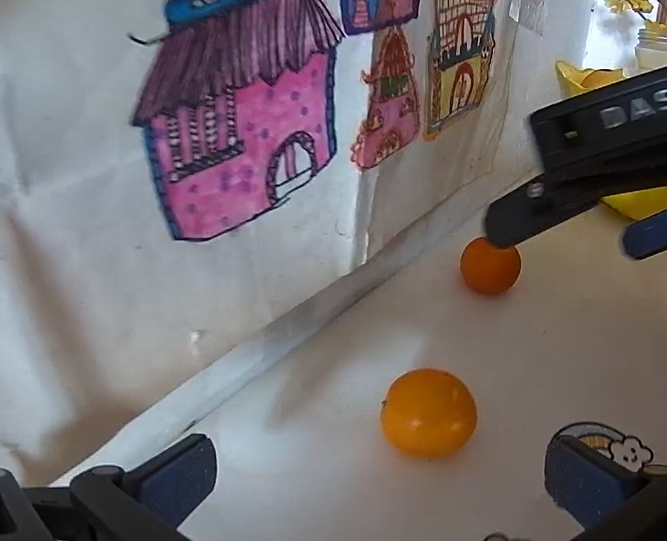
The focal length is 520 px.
point (315,107) depth - 0.178 m.
point (440,113) range from camera - 0.247 m.
lens-to-point (39,507) distance - 0.079 m.
distance from camera to point (442,65) - 0.234 m.
point (593,135) depth - 0.131 m.
nearest pick (point (152,453), point (315,281)) - Point (152,453).
distance point (442,65) to point (315,281) - 0.122 m.
